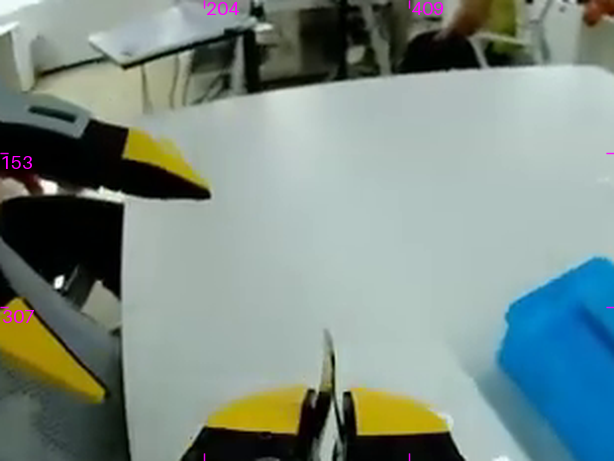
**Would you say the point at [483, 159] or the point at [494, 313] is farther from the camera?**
The point at [483, 159] sits farther back.

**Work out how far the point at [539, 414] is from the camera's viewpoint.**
I'd estimate 24.2 centimeters.

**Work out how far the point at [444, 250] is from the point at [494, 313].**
About 8.7 centimeters, straight-line.

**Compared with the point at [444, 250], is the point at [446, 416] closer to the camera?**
Yes.

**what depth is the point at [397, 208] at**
About 43.8 centimeters.

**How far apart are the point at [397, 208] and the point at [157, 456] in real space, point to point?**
roughly 32.9 centimeters

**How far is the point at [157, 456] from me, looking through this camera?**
23.7 centimeters from the camera.

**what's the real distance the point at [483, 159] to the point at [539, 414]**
Estimated: 36.1 centimeters.

